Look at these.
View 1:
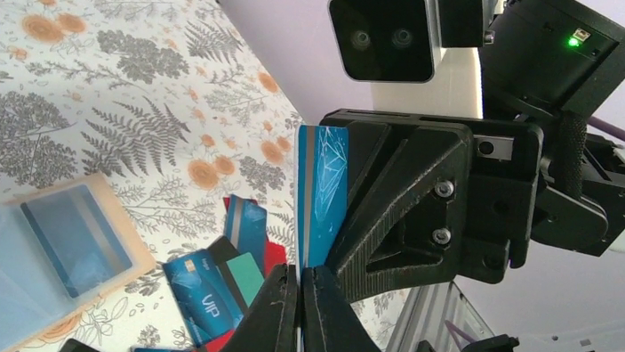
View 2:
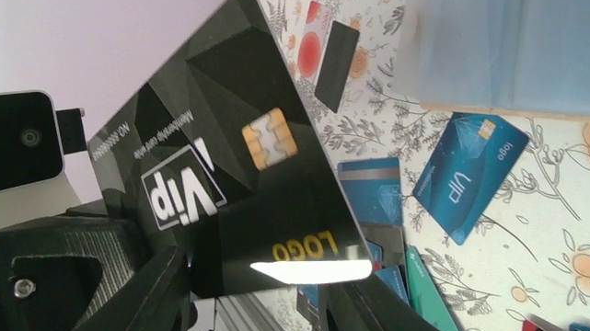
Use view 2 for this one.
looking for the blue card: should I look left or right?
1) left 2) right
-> 2
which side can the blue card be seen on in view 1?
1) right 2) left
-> 2
